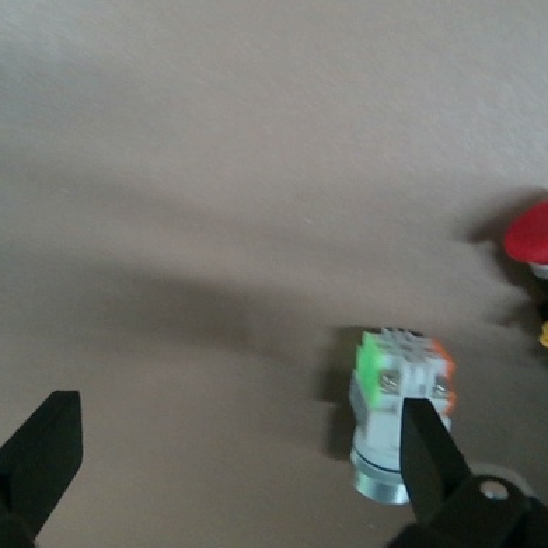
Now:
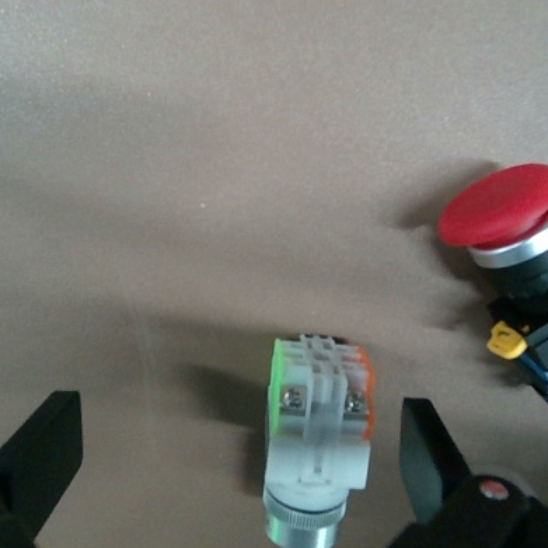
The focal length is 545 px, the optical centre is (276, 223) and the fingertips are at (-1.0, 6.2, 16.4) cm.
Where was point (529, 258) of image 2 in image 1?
out of view
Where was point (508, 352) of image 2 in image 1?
out of view
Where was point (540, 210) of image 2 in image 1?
out of view
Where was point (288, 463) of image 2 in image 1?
[381, 431]
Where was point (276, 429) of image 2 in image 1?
[374, 405]
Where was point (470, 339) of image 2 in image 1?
[522, 334]
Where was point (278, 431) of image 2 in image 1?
[376, 406]
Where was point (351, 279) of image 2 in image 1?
[423, 282]
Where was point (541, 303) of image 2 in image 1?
out of view
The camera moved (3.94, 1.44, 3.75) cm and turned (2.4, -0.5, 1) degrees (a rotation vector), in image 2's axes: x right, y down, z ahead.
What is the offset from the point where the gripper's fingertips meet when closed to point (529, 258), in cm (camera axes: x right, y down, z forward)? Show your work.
Match in image 1: out of view, so can't triangulate
Estimated depth: about 15.4 cm
Right of the camera = (x - centre x) * depth / focal length = (529 - 276) * 15.4 / 545 = 7.1 cm
Down from the camera = (y - centre y) * depth / focal length = (258 - 223) * 15.4 / 545 = 1.0 cm
From the fingertips = (right, down, depth) - fingertips = (7.1, 1.0, 15.4) - (-1.0, 6.2, 16.4) = (8.1, -5.2, -1.0) cm
Between the fingers? no
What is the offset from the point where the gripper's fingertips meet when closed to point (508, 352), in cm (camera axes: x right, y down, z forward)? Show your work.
Match in image 1: out of view, so can't triangulate
Estimated depth: about 16.3 cm
Right of the camera = (x - centre x) * depth / focal length = (508 - 276) * 16.3 / 545 = 6.9 cm
Down from the camera = (y - centre y) * depth / focal length = (352 - 223) * 16.3 / 545 = 3.9 cm
From the fingertips = (right, down, depth) - fingertips = (6.9, 3.9, 16.3) - (-1.0, 6.2, 16.4) = (7.9, -2.3, -0.1) cm
Between the fingers? no
